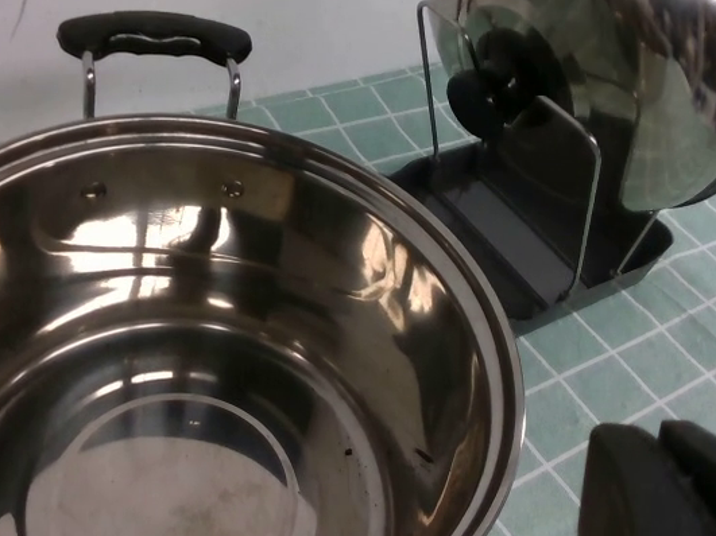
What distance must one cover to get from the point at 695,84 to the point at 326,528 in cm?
27.0

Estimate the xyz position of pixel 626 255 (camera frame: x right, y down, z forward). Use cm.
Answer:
(18.2, -0.9, 56.2)

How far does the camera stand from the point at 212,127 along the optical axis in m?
0.369

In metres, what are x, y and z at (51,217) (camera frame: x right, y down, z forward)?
(-0.138, -0.023, 0.364)

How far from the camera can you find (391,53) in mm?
655

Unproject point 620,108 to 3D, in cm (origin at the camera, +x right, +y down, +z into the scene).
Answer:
(13.2, -8.0, 41.8)

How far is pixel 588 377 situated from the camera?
496mm

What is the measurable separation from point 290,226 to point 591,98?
17.1 centimetres

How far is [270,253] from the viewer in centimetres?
41.3

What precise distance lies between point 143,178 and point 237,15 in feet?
0.692

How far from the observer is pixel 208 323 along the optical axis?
0.439 metres

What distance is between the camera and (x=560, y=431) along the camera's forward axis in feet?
1.518

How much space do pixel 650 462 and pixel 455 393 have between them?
25.1cm

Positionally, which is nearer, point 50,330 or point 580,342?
point 50,330

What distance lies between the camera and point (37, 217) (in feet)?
1.173

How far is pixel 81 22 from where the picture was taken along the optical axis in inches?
13.86

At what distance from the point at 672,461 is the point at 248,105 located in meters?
0.546

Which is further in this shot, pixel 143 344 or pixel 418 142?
pixel 418 142

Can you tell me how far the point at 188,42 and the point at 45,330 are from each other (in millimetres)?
154

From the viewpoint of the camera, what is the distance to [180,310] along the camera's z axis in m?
0.433

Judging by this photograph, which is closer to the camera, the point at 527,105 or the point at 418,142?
the point at 527,105
